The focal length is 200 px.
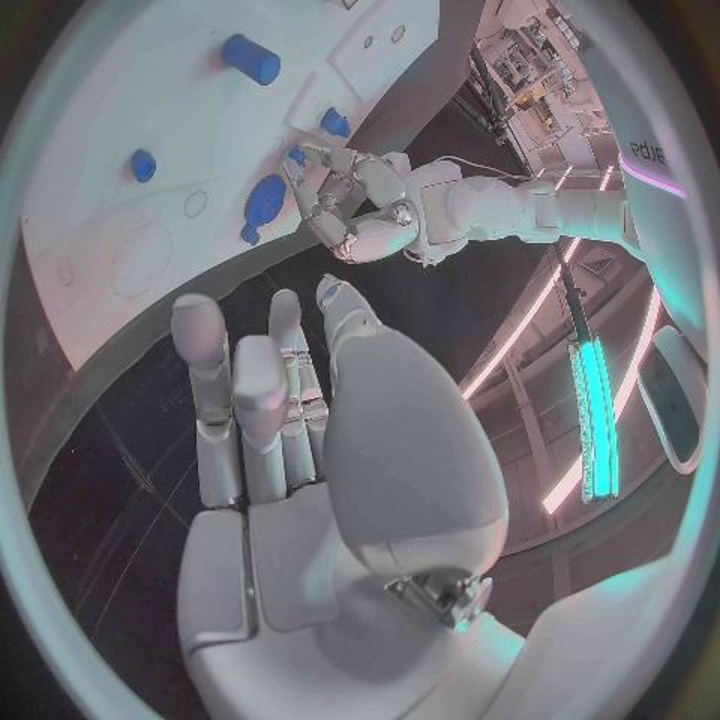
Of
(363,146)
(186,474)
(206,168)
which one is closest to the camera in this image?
(206,168)

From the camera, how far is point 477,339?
1109 mm

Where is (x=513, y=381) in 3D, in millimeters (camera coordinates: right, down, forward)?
(1956, 221, 1997)

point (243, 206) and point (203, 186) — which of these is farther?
point (243, 206)

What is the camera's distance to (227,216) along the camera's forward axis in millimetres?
182

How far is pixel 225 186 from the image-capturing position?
0.149m

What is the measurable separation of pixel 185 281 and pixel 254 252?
0.142 metres

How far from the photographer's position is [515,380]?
1.981 meters

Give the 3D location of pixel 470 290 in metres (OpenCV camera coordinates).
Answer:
(0.653, -0.308, 0.992)

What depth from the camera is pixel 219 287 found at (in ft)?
0.889

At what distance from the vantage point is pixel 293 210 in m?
0.314

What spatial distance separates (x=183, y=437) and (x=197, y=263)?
1.974ft

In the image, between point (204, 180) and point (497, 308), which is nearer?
point (204, 180)

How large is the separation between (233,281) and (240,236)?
9.0 cm

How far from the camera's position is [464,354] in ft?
3.797

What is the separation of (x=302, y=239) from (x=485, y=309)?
3.489 feet

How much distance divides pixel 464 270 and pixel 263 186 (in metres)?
1.056

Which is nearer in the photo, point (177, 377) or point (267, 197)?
point (267, 197)

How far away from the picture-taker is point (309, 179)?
27.4 centimetres

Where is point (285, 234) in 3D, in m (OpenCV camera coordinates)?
(-0.134, -0.198, 0.360)

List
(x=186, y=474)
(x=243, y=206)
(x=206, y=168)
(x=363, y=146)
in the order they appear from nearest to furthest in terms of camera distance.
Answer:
(x=206, y=168)
(x=243, y=206)
(x=363, y=146)
(x=186, y=474)

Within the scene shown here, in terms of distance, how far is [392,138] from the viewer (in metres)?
0.398
